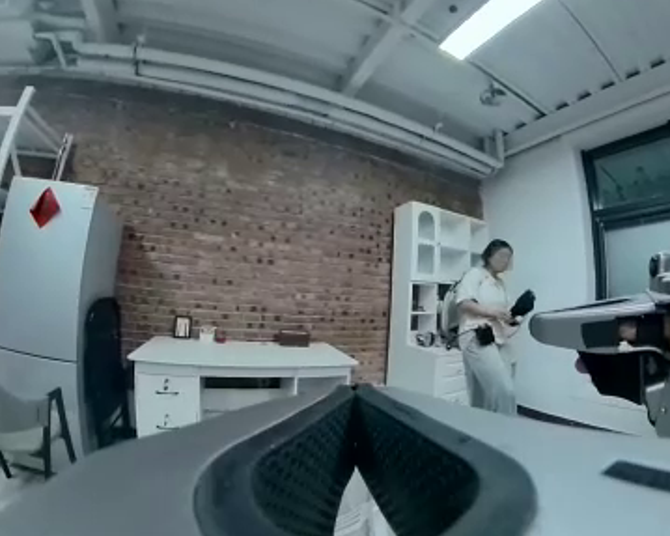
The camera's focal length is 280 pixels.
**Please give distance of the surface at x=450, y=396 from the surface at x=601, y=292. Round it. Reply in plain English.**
The 3D distance between the surface at x=450, y=396 and the surface at x=601, y=292 comes to 1.7 m.

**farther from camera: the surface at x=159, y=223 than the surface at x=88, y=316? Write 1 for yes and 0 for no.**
1

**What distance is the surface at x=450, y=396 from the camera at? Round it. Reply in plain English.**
The distance from the camera to the surface at x=450, y=396 comes out to 1.8 m.

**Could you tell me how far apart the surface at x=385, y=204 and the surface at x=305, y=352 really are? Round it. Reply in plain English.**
The direct distance between the surface at x=385, y=204 and the surface at x=305, y=352 works out to 1.4 m.

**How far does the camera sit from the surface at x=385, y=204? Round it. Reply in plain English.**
From the viewpoint of this photo, the surface at x=385, y=204 is 2.4 m away.

